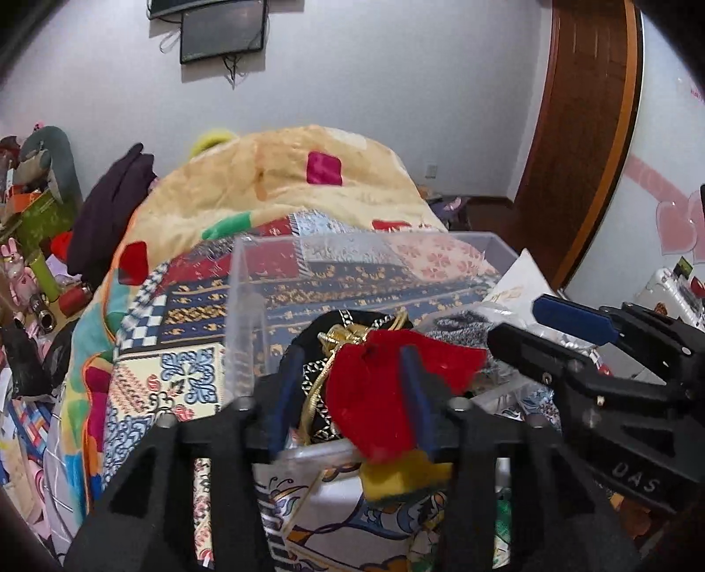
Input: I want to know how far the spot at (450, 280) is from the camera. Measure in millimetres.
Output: I'd estimate 296 millimetres.
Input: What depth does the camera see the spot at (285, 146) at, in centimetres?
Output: The camera is 55.1 centimetres from the spot at (285, 146).
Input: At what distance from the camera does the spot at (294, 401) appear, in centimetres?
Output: Roughly 9.3 centimetres from the viewpoint.
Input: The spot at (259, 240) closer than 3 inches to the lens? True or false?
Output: false
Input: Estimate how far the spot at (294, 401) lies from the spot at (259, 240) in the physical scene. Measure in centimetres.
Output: They're about 13.7 centimetres apart.
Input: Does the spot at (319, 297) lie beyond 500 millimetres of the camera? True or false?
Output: false
